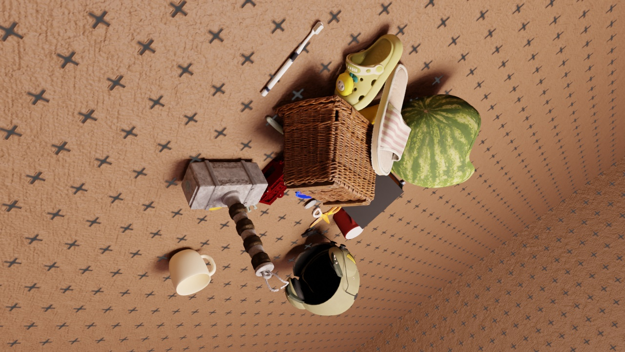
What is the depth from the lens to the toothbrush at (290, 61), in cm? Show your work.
Edge pixels: (322, 22), (261, 95)
Real size parallel to the image plane ≈ 18.7 cm
Size in the image = √((322 - 261)² + (95 - 22)²) = 95 px
Focal length ≈ 450 px
Distance = focal length × real size / size in the image = 450 × 18.7 / 95 = 88.6 cm
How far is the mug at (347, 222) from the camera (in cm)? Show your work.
Edge pixels: (334, 213), (357, 236)
Real size parallel to the image plane ≈ 10.3 cm
Size in the image = √((357 - 334)² + (236 - 213)²) = 33 px
Distance = focal length × real size / size in the image = 450 × 10.3 / 33 = 140.5 cm
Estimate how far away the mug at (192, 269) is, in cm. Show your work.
Edge pixels: (168, 269), (216, 269)
Real size parallel to the image plane ≈ 12.8 cm
Size in the image = 216 - 168 = 48 px
Distance = focal length × real size / size in the image = 450 × 12.8 / 48 = 120.0 cm
